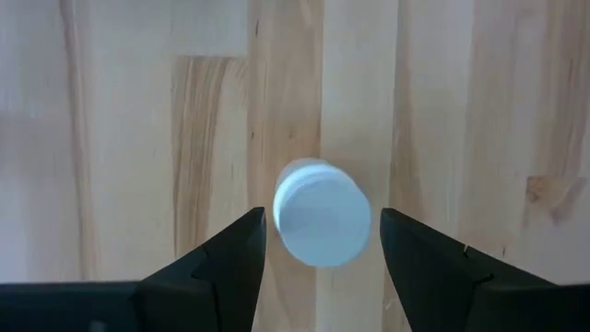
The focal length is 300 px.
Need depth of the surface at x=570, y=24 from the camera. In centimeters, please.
18.3
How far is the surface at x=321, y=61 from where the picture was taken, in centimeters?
17.6
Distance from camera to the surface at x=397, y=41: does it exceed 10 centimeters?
yes
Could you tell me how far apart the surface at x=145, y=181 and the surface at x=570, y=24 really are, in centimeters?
27.7
